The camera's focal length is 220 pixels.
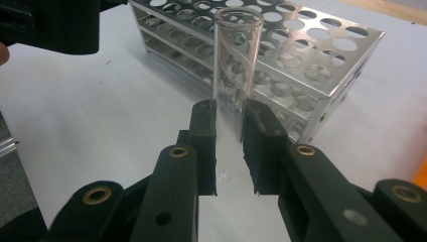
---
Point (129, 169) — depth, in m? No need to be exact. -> around 0.20 m
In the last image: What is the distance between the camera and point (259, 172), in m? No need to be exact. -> around 0.08 m
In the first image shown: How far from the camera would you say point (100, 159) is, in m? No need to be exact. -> around 0.20 m
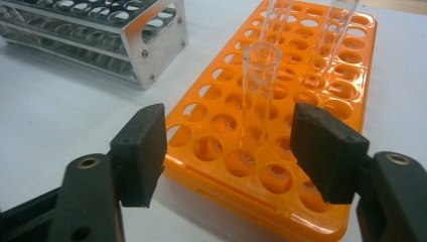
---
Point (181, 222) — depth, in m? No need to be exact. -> around 0.16 m
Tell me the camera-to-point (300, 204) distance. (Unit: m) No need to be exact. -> around 0.12 m
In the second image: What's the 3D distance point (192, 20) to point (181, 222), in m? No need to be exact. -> around 0.28 m
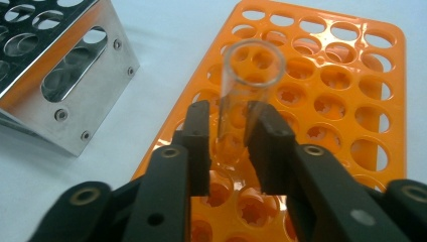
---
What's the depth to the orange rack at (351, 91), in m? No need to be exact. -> around 0.13 m
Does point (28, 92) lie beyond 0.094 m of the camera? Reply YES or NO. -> YES
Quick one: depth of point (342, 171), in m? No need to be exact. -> around 0.06 m
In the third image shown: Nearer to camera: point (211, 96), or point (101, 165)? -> point (211, 96)
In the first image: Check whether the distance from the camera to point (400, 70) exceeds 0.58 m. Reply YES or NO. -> NO
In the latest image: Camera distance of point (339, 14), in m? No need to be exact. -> around 0.16 m
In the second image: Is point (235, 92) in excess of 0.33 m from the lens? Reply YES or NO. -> NO
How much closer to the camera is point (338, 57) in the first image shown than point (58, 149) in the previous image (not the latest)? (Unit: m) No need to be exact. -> 0.04 m
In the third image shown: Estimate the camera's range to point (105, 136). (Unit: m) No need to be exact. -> around 0.18 m
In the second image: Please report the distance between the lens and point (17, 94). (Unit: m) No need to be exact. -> around 0.25 m
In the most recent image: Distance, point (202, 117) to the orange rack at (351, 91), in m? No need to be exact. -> around 0.10 m
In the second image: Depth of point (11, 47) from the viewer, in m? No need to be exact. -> around 0.31 m
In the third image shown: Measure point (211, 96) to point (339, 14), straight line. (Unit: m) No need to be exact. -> around 0.12 m
